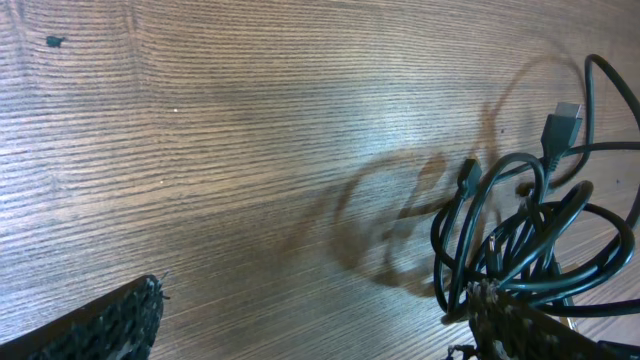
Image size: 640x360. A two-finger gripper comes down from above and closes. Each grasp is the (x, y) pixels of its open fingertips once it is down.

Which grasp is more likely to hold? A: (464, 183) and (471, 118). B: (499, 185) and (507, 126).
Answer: B

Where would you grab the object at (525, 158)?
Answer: [[497, 176], [501, 137]]

